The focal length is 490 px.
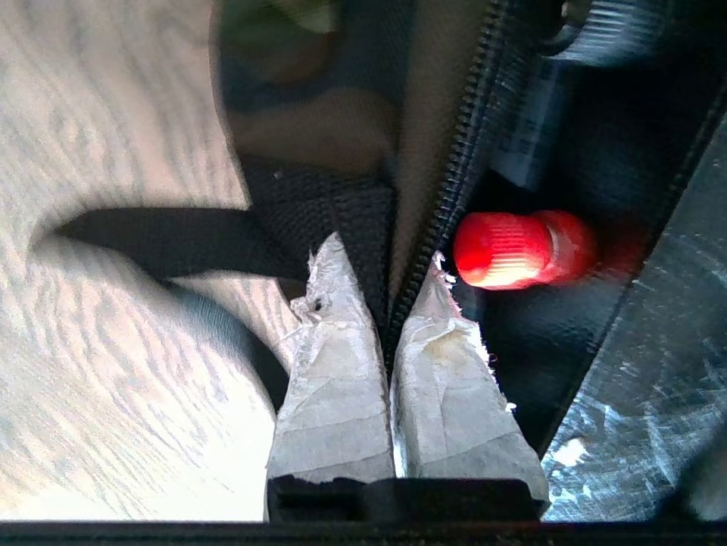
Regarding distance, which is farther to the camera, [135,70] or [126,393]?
[126,393]

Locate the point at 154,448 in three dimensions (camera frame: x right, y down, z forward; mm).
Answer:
(-193, 162, 438)

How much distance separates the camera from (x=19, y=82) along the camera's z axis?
27.5 cm

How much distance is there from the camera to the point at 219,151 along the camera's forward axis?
11.85 inches

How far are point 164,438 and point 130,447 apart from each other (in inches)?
1.41

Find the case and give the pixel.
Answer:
[681, 303]

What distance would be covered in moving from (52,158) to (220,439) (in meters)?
0.270

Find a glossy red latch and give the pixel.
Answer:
(517, 249)

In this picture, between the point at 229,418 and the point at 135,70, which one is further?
the point at 229,418

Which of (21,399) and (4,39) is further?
(21,399)

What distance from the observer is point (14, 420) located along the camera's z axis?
41.5cm

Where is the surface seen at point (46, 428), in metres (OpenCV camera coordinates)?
(-0.287, 0.140, 0.420)

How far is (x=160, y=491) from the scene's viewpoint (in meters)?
0.467

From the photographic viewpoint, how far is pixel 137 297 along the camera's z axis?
0.351 metres

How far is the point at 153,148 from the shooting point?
298 mm

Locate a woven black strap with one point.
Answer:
(165, 238)

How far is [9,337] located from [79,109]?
20.4 cm

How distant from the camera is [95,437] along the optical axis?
42.8 centimetres

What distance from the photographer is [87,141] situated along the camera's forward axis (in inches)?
11.59

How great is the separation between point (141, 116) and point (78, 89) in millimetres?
39
